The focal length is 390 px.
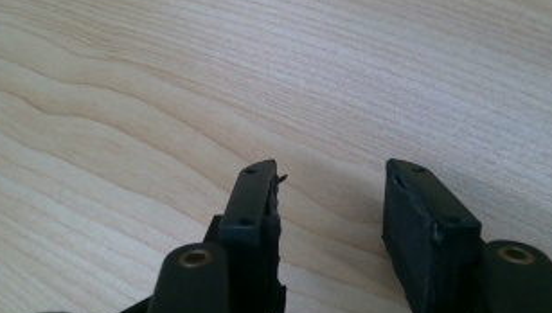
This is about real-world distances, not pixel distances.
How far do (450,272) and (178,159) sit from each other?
10.2cm

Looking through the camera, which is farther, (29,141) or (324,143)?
(29,141)

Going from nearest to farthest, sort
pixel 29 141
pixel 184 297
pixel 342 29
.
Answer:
pixel 184 297, pixel 342 29, pixel 29 141

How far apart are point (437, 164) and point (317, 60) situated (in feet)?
0.18

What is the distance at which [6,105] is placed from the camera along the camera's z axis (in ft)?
0.57

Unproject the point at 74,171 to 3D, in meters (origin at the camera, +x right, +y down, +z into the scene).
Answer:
(-0.077, 0.006, 0.153)

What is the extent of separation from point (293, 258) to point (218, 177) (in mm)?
38

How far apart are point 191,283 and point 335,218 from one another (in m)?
0.07

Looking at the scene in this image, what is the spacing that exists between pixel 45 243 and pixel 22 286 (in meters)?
0.02

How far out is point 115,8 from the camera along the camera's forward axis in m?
0.17

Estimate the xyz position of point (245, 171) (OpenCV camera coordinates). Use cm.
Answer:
(-0.7, 0.4, 9.2)

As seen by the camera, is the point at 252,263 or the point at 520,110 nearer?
the point at 252,263

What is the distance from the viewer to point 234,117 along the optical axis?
0.462 ft

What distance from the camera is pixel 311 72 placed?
0.14 meters

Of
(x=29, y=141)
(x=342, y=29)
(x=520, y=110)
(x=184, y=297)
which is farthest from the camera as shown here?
(x=29, y=141)

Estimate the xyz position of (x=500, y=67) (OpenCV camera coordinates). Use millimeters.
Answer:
(71, -28, 120)

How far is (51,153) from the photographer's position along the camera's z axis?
0.16 metres

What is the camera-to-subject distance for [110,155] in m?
0.15

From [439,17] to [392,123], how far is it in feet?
0.13

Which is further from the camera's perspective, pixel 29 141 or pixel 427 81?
pixel 29 141

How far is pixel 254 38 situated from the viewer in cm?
14.7

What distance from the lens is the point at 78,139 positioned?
0.516ft

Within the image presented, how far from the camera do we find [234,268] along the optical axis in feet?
0.23
